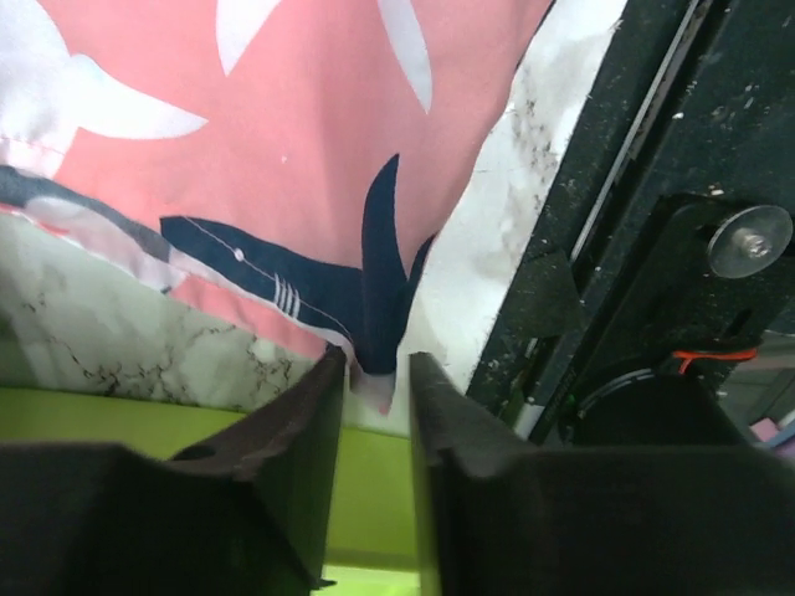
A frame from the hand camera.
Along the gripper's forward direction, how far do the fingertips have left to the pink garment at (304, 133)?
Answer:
Close to 5.5 centimetres.
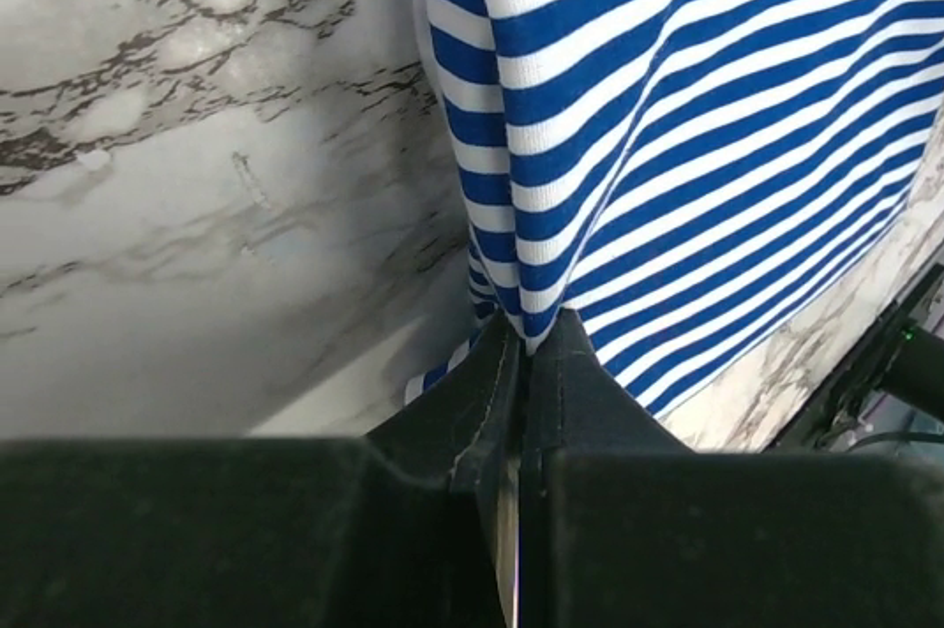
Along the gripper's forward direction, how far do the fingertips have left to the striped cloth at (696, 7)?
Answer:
Close to 4.4 centimetres.
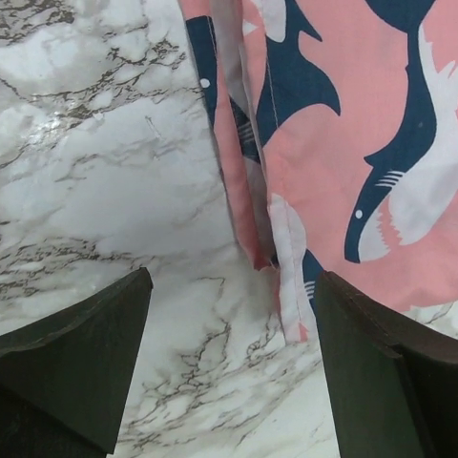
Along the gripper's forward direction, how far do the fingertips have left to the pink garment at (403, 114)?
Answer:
Close to 7.9 centimetres.
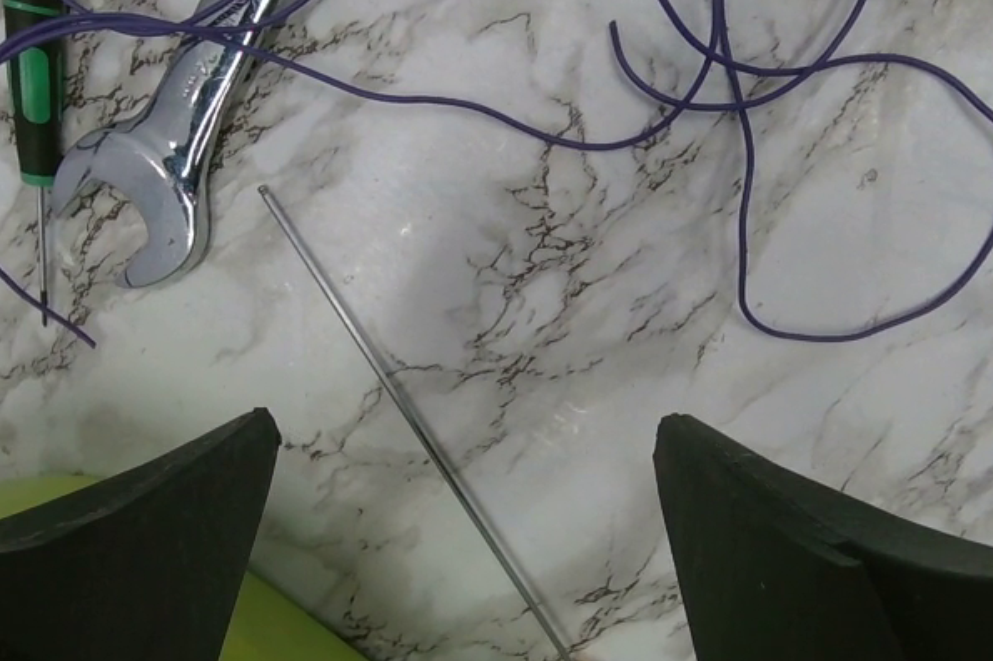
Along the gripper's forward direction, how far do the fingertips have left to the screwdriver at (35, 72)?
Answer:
Close to 9.8 centimetres.
